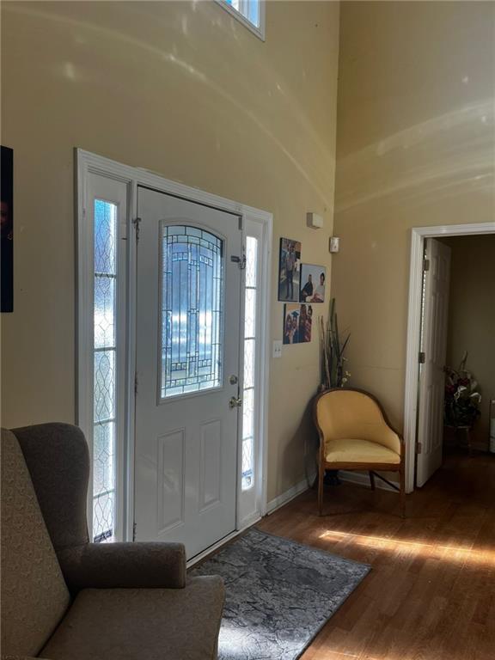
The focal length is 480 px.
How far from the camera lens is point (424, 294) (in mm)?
3916

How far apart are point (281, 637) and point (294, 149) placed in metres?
3.10

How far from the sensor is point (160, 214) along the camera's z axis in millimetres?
2469

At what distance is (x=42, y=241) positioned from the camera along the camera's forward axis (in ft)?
6.29

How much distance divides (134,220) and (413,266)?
2402mm

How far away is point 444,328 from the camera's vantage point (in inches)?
177

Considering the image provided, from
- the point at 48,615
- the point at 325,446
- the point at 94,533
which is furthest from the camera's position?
the point at 325,446

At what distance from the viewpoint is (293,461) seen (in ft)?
12.5

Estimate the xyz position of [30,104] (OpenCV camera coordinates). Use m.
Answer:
(-0.83, -0.87, 1.85)

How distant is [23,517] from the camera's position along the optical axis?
1.56m

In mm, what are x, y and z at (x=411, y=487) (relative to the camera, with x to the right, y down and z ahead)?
(1343, 1294, 3939)

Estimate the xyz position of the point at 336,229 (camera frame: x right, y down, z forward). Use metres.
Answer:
(0.78, -0.88, 4.22)

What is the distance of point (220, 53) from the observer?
2805mm

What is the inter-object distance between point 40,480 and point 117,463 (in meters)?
0.65

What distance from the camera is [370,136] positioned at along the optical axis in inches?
157

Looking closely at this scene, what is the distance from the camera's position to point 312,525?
333cm

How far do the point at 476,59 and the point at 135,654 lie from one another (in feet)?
13.6

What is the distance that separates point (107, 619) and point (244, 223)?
2.26 metres

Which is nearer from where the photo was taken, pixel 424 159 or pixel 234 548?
pixel 234 548

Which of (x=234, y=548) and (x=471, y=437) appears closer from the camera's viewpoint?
(x=234, y=548)

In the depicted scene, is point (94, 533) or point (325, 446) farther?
point (325, 446)

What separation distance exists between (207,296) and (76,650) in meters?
1.81

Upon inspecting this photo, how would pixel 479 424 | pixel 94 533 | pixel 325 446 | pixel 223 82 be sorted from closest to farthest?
pixel 94 533 < pixel 223 82 < pixel 325 446 < pixel 479 424
